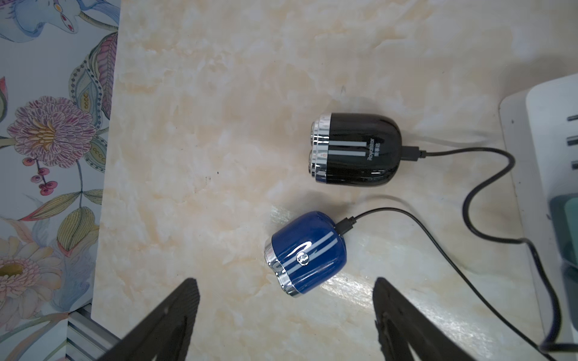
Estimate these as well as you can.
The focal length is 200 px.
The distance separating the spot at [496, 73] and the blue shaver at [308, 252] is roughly 7.5 inches.
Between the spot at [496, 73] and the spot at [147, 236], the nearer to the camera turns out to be the spot at [496, 73].
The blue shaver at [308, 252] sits 6.6 inches from the camera.
